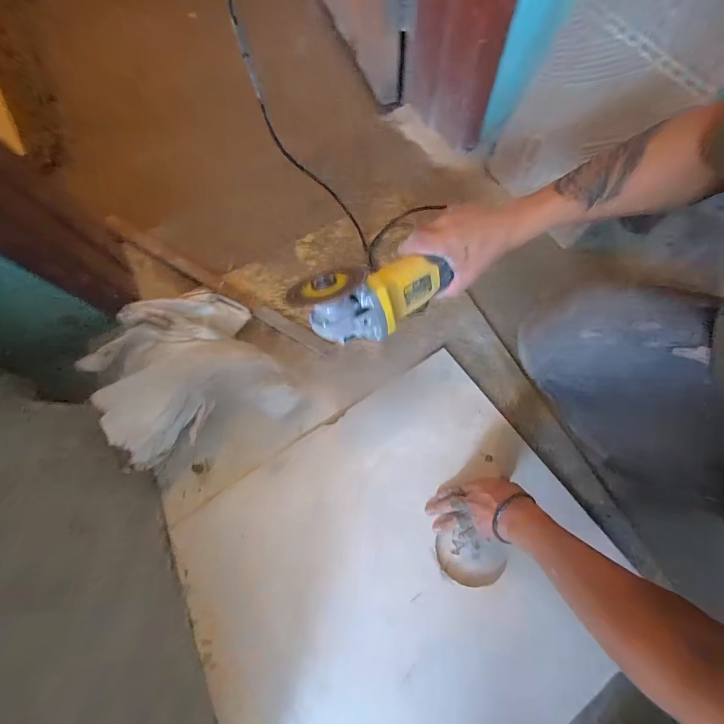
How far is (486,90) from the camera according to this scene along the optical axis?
0.720 metres

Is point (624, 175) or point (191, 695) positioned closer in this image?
point (624, 175)

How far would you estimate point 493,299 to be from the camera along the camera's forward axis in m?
0.693

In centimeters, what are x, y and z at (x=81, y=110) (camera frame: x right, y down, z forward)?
(-80.1, -72.1, 102.5)

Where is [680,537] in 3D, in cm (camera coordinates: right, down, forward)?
(51.9, 28.5, 52.0)

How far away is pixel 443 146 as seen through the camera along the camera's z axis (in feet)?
2.753

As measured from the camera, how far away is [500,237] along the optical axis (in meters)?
0.415

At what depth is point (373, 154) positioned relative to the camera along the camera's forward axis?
825 mm

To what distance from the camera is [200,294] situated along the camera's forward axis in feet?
2.093

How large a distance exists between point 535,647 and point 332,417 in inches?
20.38

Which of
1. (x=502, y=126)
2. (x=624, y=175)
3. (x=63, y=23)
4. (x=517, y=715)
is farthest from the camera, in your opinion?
(x=63, y=23)

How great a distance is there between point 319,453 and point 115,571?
33.8 centimetres

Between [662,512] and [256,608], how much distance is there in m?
0.701

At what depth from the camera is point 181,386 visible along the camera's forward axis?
57.5cm

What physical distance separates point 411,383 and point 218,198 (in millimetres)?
644

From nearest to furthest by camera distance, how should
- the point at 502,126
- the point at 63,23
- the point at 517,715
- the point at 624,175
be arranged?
the point at 624,175
the point at 517,715
the point at 502,126
the point at 63,23

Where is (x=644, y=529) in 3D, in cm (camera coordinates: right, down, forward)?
(47.6, 28.1, 54.1)

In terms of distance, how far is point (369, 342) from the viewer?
0.664 m

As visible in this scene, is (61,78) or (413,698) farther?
(61,78)

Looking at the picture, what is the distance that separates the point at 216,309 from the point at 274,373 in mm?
160

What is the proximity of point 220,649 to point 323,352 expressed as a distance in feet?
1.691

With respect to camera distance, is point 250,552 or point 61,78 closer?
point 250,552

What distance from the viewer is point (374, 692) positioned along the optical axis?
0.534 metres
